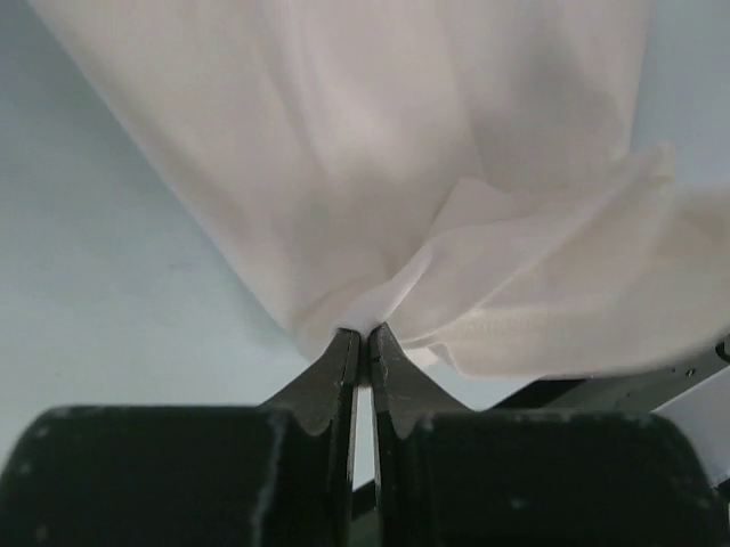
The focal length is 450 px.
[request] Please verify whether the lens is less than 97mm from the cream cloth seen at [376, 148].
A) No B) Yes
[reply] A
[request] Say which is nearer to the lens: point [699, 494] or point [31, 64].
A) point [699, 494] B) point [31, 64]
[reply] A
[request] Tell me: point [491, 373] or point [148, 434], which is nearer the camera?
A) point [491, 373] B) point [148, 434]
[reply] B
[request] Please tell me the depth of point [331, 425] as seen from the camera.
A) 35mm B) 9mm C) 18mm D) 67mm
[reply] D
[request] Measure the straight-line distance from the cream cloth seen at [376, 148] to point [331, 425].
A) 42mm B) 147mm C) 78mm D) 275mm
[reply] B
[request] Point [90, 103] is how far from the camera?
A) 156mm B) 72mm C) 106mm
[reply] A
